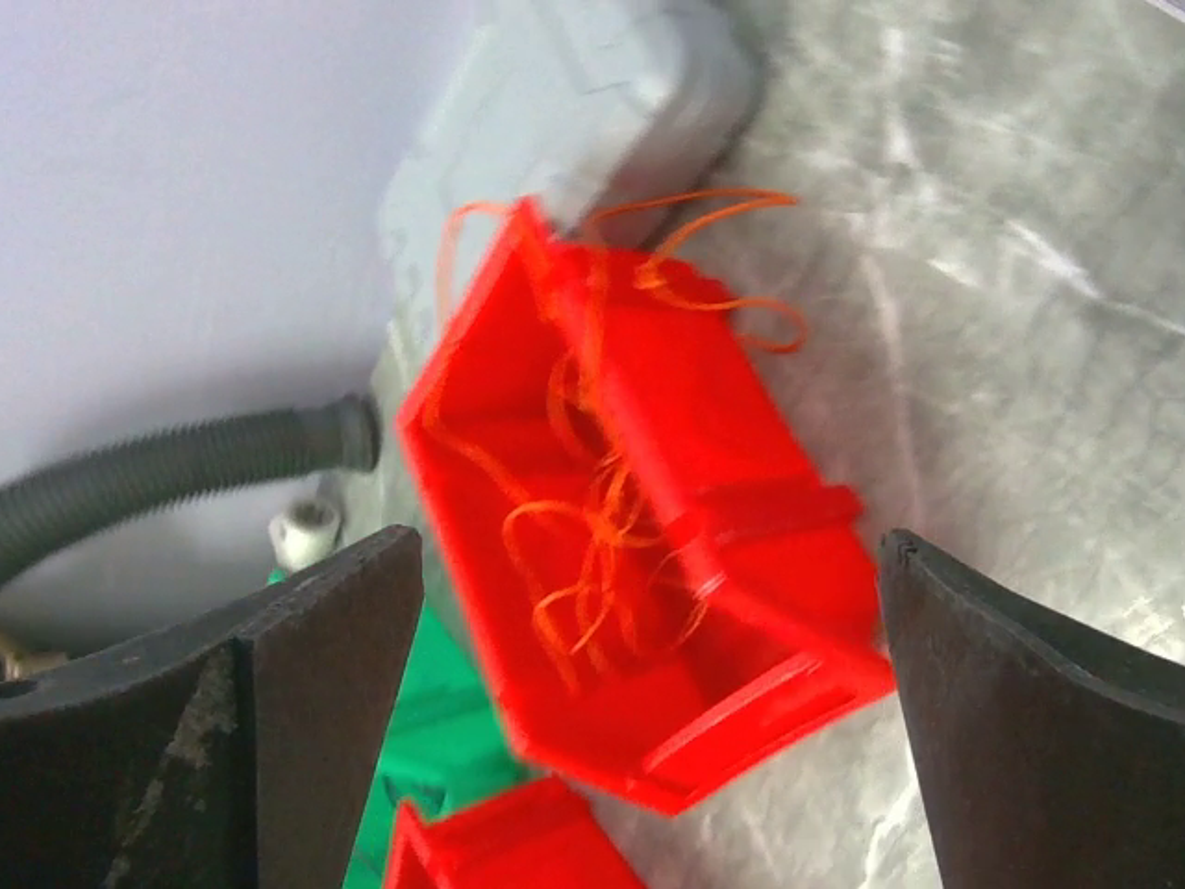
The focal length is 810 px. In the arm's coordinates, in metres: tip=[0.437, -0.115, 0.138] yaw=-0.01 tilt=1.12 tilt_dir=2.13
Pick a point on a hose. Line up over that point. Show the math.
Hose: pixel (169, 467)
Spot straight below the gripper: (973, 503)
Gap right in the picture: about -0.414 m
Gap up in the picture: about -0.001 m
Picture right, in the arm's axes = (cos(yaw), sin(yaw)) = (cos(-0.01), sin(-0.01)) = (1.000, -0.010)
Picture up, in the arm's axes = (-sin(yaw), cos(yaw)) = (0.010, 1.000)
Move = gap right * picture right + gap up * picture up = -0.414 * (1.000, -0.010) + (-0.001) * (0.010, 1.000) = (-0.414, 0.003) m
New position = tip + move = (0.437, -0.115) + (-0.414, 0.003) = (0.023, -0.112) m
Distance to move = sqrt((-0.414)^2 + 0.003^2) = 0.414 m
Lined up before moving (within 0.02 m)? 0.414 >= 0.02, so no
